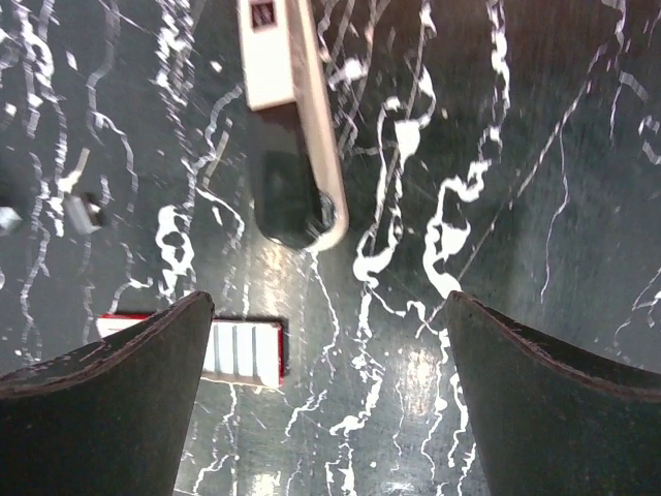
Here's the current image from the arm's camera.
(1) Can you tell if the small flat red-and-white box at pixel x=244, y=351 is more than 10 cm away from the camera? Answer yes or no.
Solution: Yes
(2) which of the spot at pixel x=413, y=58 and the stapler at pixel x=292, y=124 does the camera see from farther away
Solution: The spot at pixel x=413, y=58
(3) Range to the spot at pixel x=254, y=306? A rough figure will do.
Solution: 26 cm
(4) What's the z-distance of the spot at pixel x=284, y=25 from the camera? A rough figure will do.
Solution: 19 cm
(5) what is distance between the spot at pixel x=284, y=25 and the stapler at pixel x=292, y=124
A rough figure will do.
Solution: 5 cm
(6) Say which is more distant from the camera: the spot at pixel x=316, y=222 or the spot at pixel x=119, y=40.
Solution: The spot at pixel x=119, y=40
